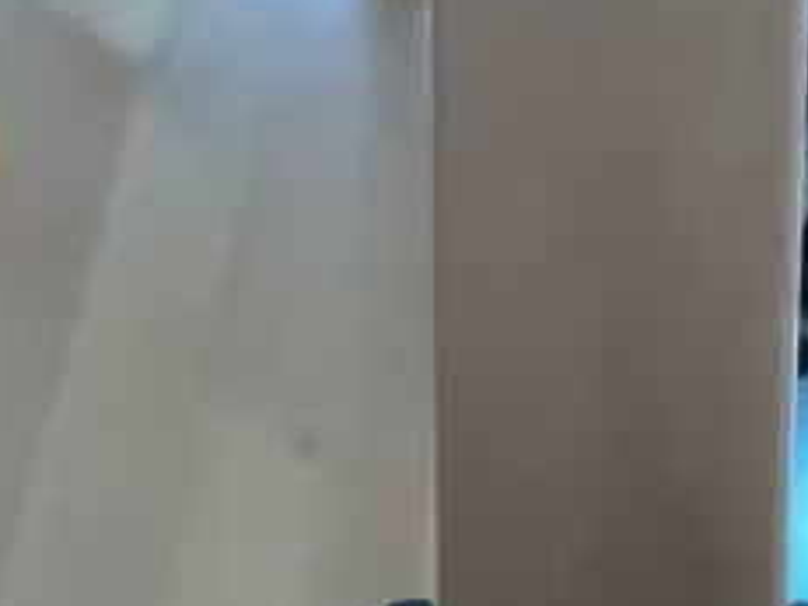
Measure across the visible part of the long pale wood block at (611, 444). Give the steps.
True span: about 3.1 cm
Edges: (438, 444), (788, 444)
Span in the image = 788 - 438 = 350 px
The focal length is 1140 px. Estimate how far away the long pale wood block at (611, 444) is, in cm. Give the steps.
Depth = focal length * true span / span in the image = 1140 * 3.1 / 350 = 10.1 cm
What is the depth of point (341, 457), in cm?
42.1
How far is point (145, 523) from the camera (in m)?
0.353
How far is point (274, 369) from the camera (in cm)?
41.1
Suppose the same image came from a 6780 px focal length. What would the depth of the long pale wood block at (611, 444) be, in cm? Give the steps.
Depth = focal length * true span / span in the image = 6780 * 3.1 / 350 = 60.1 cm
